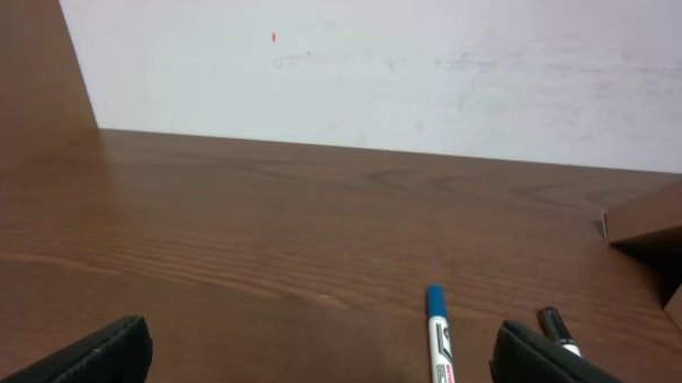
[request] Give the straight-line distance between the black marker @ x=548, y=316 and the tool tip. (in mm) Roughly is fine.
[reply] ~288 millimeters
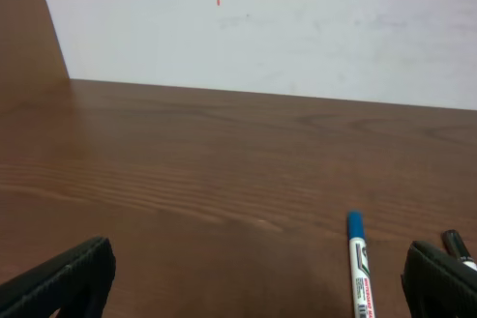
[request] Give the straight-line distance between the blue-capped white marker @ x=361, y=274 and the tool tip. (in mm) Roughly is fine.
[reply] ~203 millimeters
